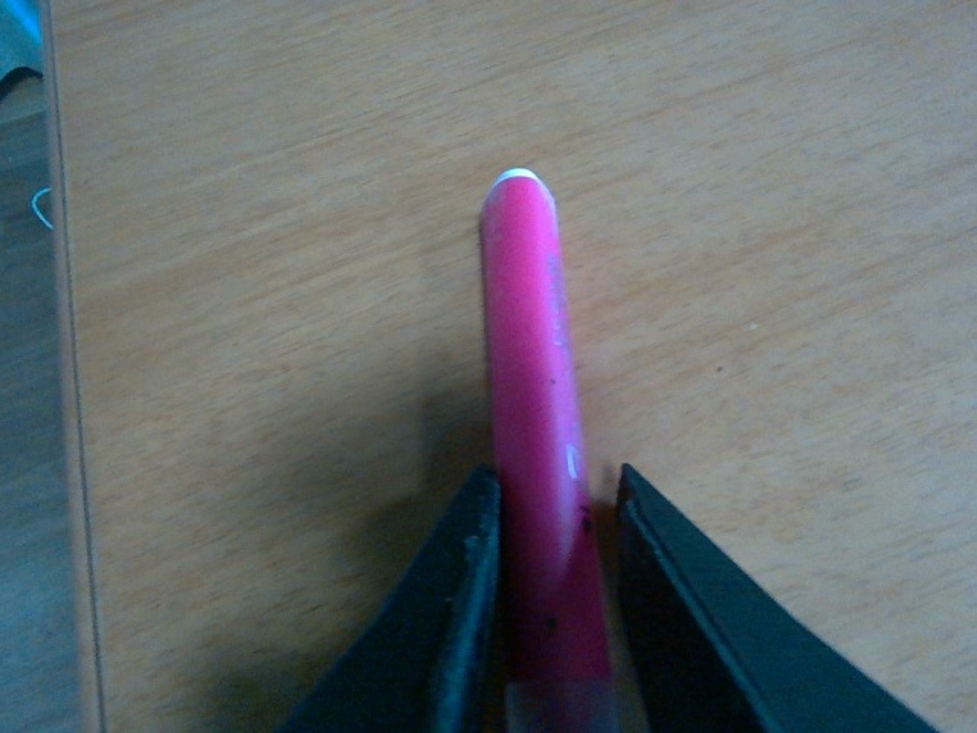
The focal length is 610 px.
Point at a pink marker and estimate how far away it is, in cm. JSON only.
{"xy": [561, 683], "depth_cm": 8.0}
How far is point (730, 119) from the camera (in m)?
0.151
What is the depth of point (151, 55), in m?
0.184
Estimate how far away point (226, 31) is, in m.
0.186
